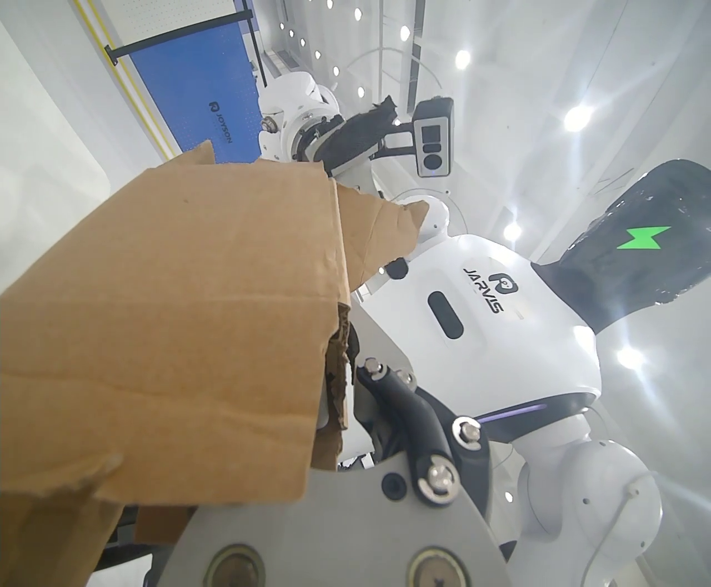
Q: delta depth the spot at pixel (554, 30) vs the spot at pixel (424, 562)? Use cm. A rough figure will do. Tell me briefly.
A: Something like 275 cm.
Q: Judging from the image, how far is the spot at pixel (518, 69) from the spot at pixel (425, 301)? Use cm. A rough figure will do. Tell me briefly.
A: ~492 cm
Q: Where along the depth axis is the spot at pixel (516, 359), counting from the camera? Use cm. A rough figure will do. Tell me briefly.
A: Roughly 29 cm from the viewpoint.
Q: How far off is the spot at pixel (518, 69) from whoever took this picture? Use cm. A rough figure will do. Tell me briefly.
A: Somewhere near 337 cm.
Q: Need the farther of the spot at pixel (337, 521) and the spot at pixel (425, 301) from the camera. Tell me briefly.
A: My answer is the spot at pixel (425, 301).
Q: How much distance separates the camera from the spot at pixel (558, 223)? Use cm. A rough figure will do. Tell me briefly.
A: It's roughly 383 cm from the lens.
